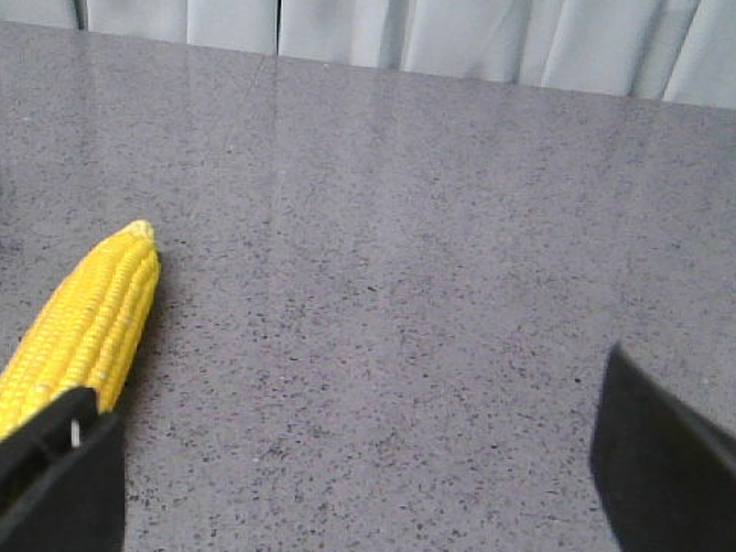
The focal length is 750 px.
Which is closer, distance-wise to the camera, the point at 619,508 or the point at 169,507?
the point at 619,508

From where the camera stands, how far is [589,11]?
713 mm

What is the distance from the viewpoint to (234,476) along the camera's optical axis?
34.0cm

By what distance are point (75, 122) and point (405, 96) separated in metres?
0.30

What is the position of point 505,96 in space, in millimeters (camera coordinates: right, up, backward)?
(135, 176, -730)

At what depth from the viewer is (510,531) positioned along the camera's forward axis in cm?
33.7

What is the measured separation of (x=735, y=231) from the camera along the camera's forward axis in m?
0.57

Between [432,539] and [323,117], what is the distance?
40.8 cm

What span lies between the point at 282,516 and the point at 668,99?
2.046ft

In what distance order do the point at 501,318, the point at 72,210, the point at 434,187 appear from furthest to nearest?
the point at 434,187, the point at 72,210, the point at 501,318

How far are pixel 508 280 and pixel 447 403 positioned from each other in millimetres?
122

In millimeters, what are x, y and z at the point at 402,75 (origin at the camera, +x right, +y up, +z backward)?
(34, 201, -742)

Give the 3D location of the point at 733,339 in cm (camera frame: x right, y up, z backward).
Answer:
(21.8, -3.8, -46.4)

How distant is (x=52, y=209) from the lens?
486 mm

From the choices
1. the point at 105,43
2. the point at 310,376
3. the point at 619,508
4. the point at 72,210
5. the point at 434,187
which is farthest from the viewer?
the point at 105,43

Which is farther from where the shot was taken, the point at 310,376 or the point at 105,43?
the point at 105,43

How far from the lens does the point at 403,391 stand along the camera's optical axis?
1.294 feet

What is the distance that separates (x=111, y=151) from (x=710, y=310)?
430 mm

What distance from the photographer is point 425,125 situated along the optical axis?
65.5 centimetres

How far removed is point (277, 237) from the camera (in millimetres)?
490

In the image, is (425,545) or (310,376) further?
(310,376)

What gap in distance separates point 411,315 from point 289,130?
0.24 m

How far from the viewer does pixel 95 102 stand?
0.61 metres
